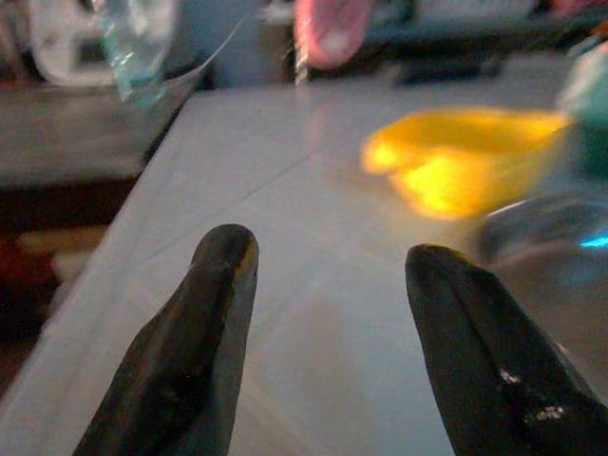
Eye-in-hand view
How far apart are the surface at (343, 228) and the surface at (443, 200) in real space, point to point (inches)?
~2.7 in
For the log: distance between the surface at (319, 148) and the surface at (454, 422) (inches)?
~13.7 in
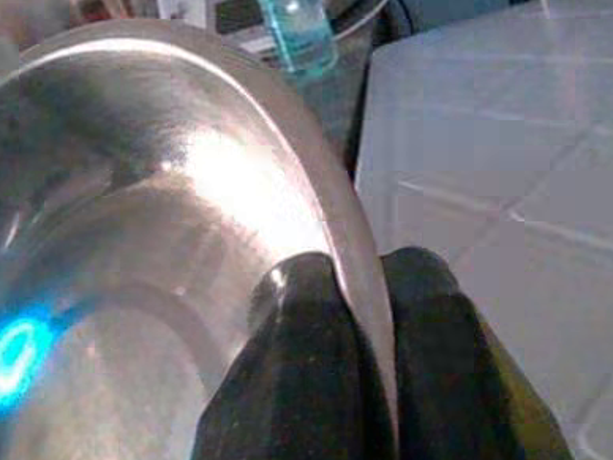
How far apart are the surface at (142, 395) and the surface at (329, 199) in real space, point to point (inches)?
~3.1 in
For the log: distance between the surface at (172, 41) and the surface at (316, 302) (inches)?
~2.3 in
